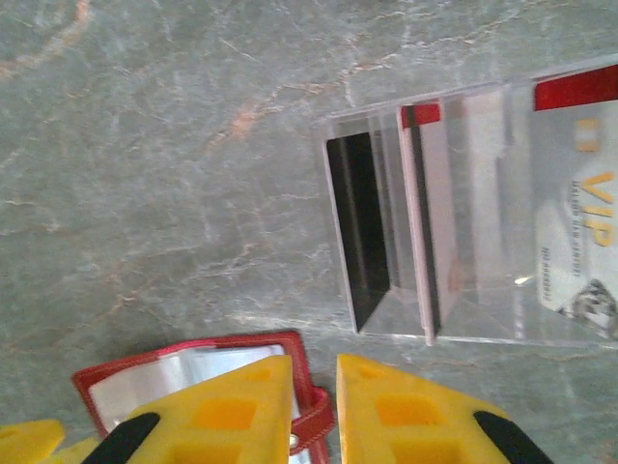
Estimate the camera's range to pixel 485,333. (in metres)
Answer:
0.192 m
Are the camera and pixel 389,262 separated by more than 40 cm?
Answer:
no
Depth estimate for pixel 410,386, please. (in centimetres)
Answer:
7.3 cm
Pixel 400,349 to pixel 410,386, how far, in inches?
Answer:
6.4 in
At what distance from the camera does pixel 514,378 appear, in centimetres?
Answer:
21.6 cm
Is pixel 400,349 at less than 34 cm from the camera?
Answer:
yes
